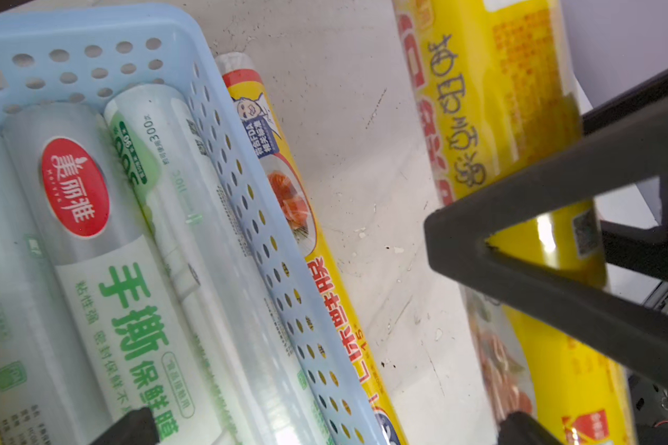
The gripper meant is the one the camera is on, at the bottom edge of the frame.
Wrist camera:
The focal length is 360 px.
Measure how far the light blue basket at <63, 55> sits above or below the gripper's centerline in the wrist view.
a. down by 8.1 centimeters b. up by 8.1 centimeters
b. up by 8.1 centimeters
I'd like the distance from the camera to the light blue basket at <63, 55>.
a. 38.4 centimeters b. 17.6 centimeters c. 184.0 centimeters d. 84.1 centimeters
b. 17.6 centimeters
Sideways move to line up with the light blue basket at <63, 55>, please.
a. right by 13.3 centimeters b. left by 13.3 centimeters
b. left by 13.3 centimeters
